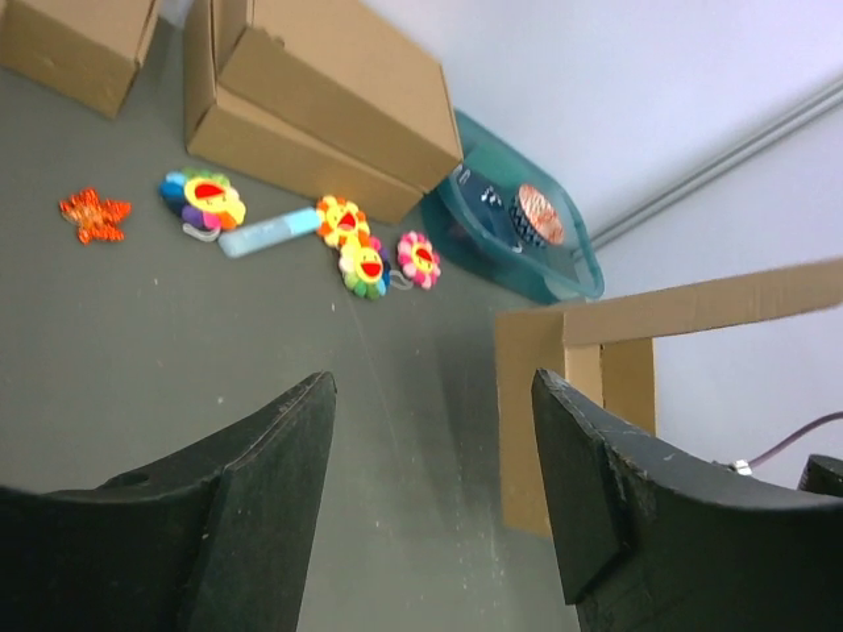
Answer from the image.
<question>For the slowest grab of the box seen at column 83, row 49, should the gripper parked at the left or right edge of the picture be used?</question>
<answer>Right.</answer>
<question>Sliding the camera sideways to get the box seen at column 83, row 49 out of the shot quickest, which way should it move, right or left?</question>
<answer>Right.</answer>
